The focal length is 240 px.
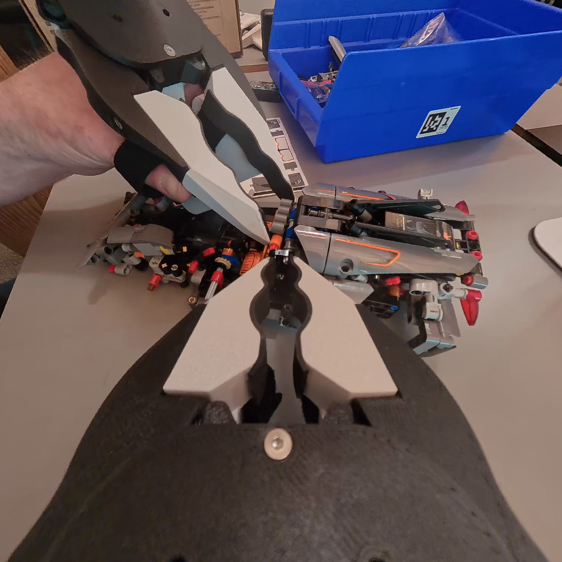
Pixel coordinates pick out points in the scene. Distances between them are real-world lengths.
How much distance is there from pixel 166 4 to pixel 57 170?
0.138 metres

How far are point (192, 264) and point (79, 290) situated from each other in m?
0.105

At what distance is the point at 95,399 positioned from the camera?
153mm

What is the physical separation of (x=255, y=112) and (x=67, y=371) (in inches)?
8.66

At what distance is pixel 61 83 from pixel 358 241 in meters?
0.196

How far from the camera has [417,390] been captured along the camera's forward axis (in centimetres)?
6.4

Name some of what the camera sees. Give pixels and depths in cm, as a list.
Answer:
- blue bin (395, 106): 23.9 cm
- car (380, 252): 13.7 cm

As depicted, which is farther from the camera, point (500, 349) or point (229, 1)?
point (229, 1)

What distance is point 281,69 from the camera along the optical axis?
29.9 centimetres

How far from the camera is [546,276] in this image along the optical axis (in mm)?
202

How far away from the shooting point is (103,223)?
0.762 feet

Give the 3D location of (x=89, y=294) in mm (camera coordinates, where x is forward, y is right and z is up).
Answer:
(192, -157, -11)

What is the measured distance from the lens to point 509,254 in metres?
0.214

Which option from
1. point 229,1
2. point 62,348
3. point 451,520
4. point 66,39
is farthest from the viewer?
point 229,1

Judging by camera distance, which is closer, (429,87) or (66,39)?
(66,39)

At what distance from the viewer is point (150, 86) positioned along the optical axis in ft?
0.421

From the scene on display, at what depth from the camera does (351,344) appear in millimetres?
78

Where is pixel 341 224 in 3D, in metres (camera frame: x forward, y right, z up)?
(0.145, 0.037, 0.035)
